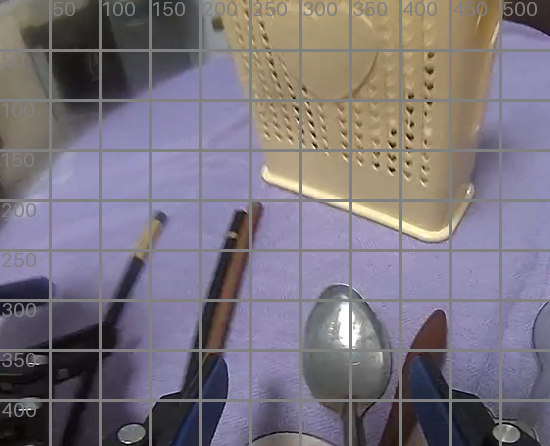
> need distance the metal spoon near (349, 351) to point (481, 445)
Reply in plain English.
Approximately 80 mm.
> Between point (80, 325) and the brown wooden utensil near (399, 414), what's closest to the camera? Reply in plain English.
I'd say the brown wooden utensil near (399, 414).
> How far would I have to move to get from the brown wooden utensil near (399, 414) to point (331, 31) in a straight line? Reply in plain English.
They're about 160 mm apart.
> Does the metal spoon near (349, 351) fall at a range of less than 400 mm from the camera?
yes
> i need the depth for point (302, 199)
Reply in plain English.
That's 238 mm.
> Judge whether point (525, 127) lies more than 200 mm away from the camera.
yes
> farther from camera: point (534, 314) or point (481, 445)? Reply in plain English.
Point (534, 314) is further away.
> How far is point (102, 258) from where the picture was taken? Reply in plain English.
I'd estimate 235 mm.
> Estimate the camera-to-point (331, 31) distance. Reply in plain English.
Point (331, 31) sits about 149 mm away.
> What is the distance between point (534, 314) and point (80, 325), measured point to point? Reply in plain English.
roughly 245 mm
